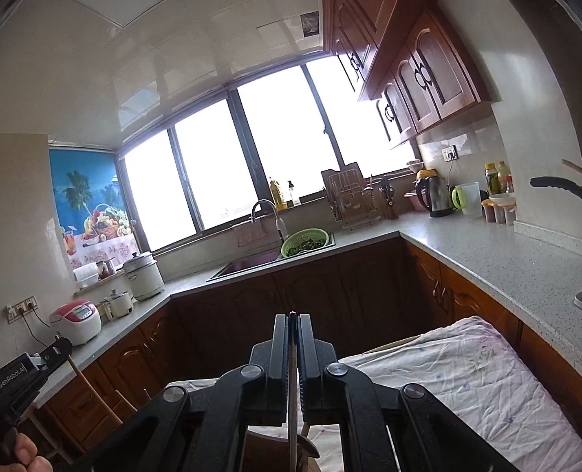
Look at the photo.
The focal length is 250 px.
Input: how far is it point (108, 422) to point (236, 205)
Report lengths in cm.
Output: 184.6 cm.
Input: Give the depth of point (108, 311) relative to the camera. Report lengths in cm.
Output: 118.6 cm.
Input: Along the viewing direction, how far away is point (108, 422)? Report lengths in cm.
Output: 64.8 cm.
Input: How far into the scene is point (148, 334), counting from the camera? Report lengths in cm.
Output: 115.9 cm.
Input: What's the z-distance of point (77, 197) from the camera? Report lengths in cm.
Output: 150.3 cm.
Input: Depth-wise, which is further back, point (476, 185) or point (246, 342)?
Output: Point (246, 342).
Input: Give an estimate of the distance between point (476, 185) and point (148, 334). Report lengths in cm.
Output: 186.5 cm.
